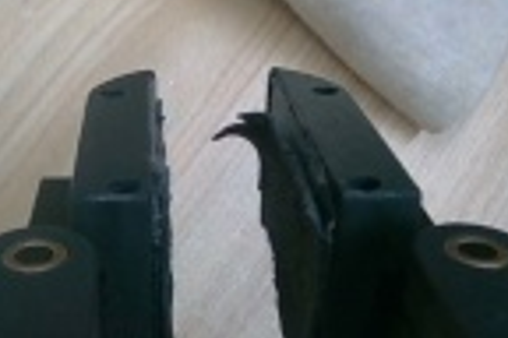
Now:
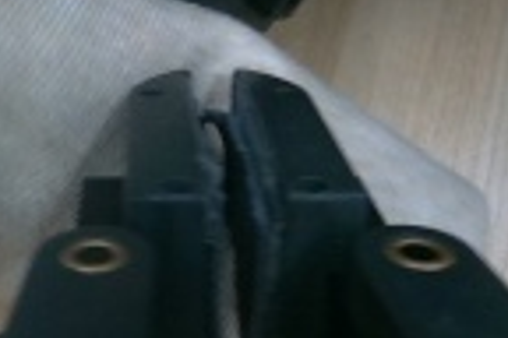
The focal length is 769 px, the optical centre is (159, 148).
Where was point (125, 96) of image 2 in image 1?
moved
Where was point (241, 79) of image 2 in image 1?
on the gripper
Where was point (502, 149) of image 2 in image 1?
out of view
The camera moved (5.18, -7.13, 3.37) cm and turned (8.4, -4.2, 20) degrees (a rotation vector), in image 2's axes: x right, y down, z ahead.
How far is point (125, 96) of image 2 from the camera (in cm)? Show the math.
Match in image 1: it moved, so can't triangulate
Estimated depth ≈ 8.9 cm
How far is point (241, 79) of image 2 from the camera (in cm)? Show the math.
Match in image 1: it moves with the camera, so can't triangulate
Estimated depth ≈ 9.4 cm
